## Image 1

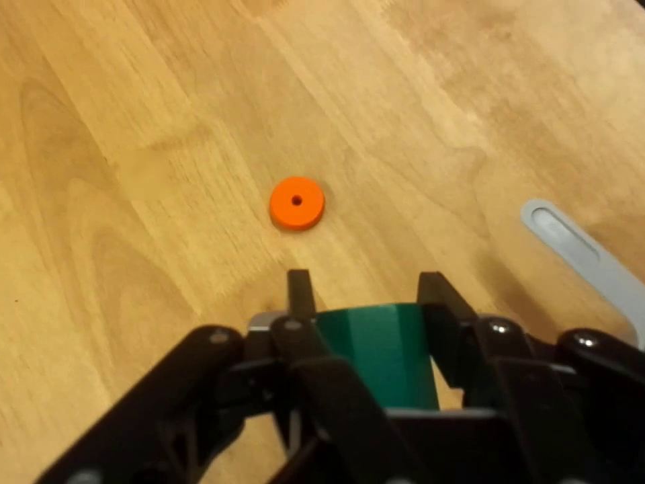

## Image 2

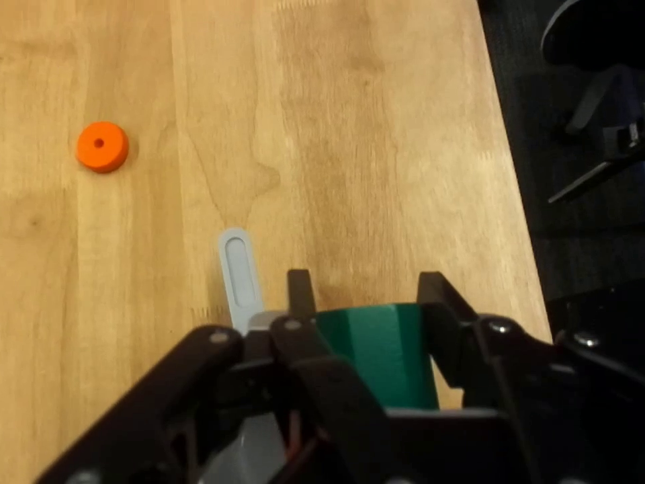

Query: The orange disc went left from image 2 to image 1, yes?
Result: no
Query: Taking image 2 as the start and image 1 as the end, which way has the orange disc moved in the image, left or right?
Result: right
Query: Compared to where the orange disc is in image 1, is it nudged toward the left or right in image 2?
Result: left
